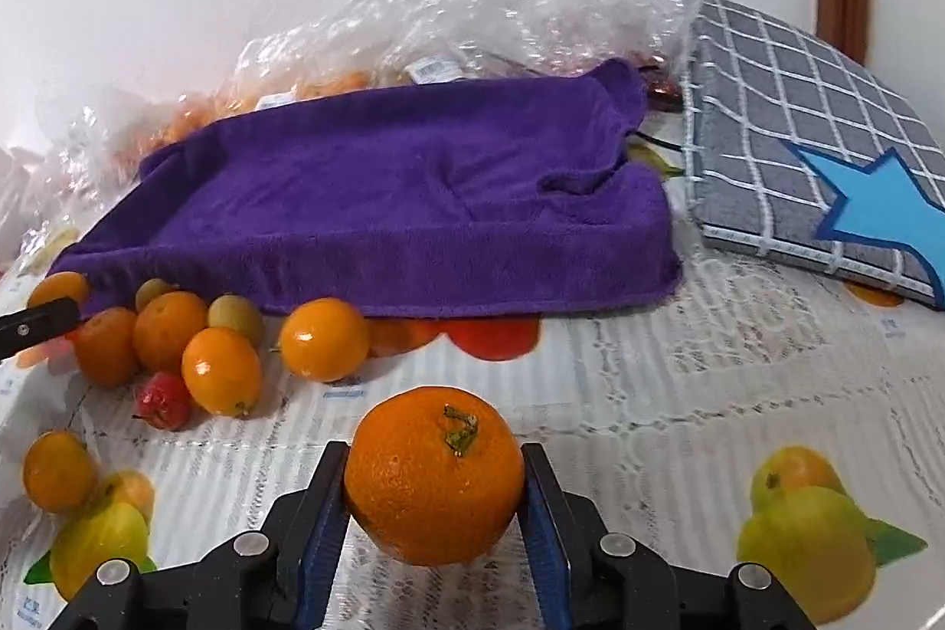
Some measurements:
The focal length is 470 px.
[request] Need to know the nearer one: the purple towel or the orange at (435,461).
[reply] The orange, I think.
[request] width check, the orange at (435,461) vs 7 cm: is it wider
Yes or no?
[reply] no
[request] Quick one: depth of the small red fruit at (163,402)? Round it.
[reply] Maybe 16 cm.
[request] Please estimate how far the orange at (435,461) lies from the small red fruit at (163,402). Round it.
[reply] Somewhere around 13 cm.
